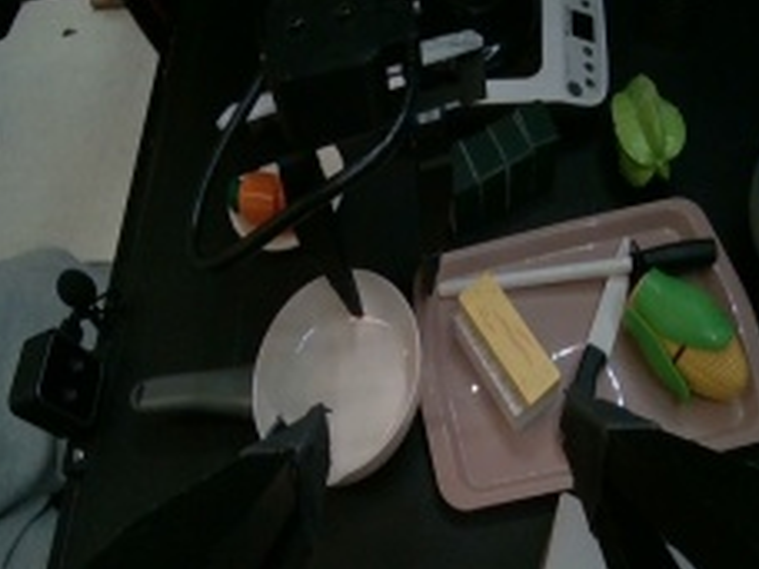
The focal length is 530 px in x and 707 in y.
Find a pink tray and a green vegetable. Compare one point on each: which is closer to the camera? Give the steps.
Pink tray: at (481, 460), depth: about 34.2 cm
Green vegetable: at (647, 131), depth: about 39.5 cm
Comparison: 34.2 < 39.5
Closer: pink tray
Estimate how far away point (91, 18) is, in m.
1.637
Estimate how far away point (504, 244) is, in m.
0.397
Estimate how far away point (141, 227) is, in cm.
46.0
